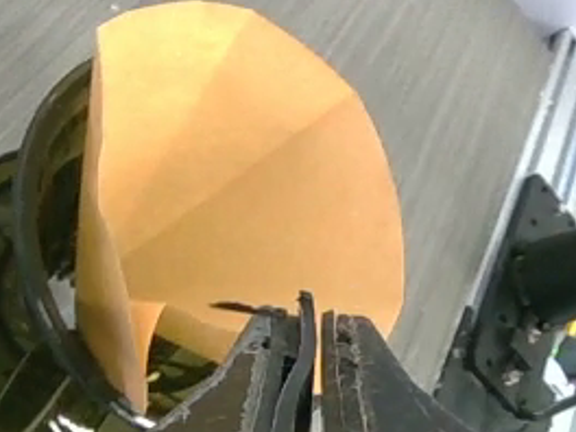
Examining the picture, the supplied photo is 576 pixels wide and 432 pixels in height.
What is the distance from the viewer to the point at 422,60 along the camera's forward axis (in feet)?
2.05

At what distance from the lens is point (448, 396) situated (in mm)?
529

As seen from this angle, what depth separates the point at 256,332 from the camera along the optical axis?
0.13 meters

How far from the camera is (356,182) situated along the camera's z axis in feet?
0.76

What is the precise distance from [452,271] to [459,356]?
5.9cm

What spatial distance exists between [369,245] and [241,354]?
114mm

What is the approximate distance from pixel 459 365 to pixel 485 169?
0.544 feet

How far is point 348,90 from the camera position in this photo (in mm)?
238

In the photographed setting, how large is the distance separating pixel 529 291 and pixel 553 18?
0.33 m

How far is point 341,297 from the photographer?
21.7 centimetres

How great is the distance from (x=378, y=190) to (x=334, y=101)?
0.03 metres

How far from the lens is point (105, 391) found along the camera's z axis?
18.1cm

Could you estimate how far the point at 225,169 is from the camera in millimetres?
219

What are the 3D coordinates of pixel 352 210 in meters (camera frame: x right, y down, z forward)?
(0.017, -0.001, 0.227)

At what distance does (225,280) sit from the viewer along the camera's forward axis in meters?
0.20

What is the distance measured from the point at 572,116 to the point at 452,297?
0.29 m

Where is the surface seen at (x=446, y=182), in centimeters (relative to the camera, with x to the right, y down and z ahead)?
(11.2, -2.4, 60.0)

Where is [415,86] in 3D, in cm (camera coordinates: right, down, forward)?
(9.2, -9.3, 61.0)
